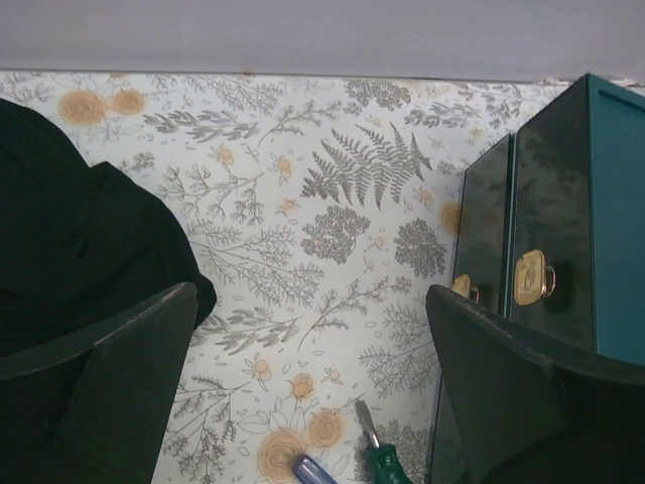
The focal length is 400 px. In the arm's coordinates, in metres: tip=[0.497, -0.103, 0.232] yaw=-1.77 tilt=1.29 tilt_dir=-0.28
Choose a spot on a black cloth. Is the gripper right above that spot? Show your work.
Black cloth: at (93, 244)
Going straight down, the gripper lands at: (250, 358)
Offset right in the image ≈ -0.126 m
Offset up in the image ≈ 0.073 m
Image right, in the arm's axes = (cos(yaw), sin(yaw)) = (cos(-1.77), sin(-1.77)) = (-0.198, -0.980)
Image up, in the arm's axes = (-sin(yaw), cos(yaw)) = (0.980, -0.198)
Move = offset right × image right + offset up × image up = -0.126 × (-0.198, -0.980) + 0.073 × (0.980, -0.198) = (0.096, 0.109) m
New position = tip + move = (0.497, -0.103) + (0.096, 0.109) = (0.593, 0.006) m
Distance to move = √(0.096² + 0.109²) = 0.145 m
Lined up (within 0.02 m)? 0.145 ≥ 0.02, so no
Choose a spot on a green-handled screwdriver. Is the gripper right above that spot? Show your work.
Green-handled screwdriver: at (381, 458)
Going straight down, the gripper lands at: (250, 358)
Offset right in the image ≈ 0.104 m
Offset up in the image ≈ -0.076 m
Image right, in the arm's axes = (cos(yaw), sin(yaw)) = (cos(-1.77), sin(-1.77)) = (-0.198, -0.980)
Image up, in the arm's axes = (-sin(yaw), cos(yaw)) = (0.980, -0.198)
Move = offset right × image right + offset up × image up = 0.104 × (-0.198, -0.980) + (-0.076) × (0.980, -0.198) = (-0.095, -0.087) m
New position = tip + move = (0.497, -0.103) + (-0.095, -0.087) = (0.402, -0.190) m
Distance to move = √((-0.095)² + (-0.087)²) = 0.129 m
Lined up (within 0.02 m)? 0.129 ≥ 0.02, so no
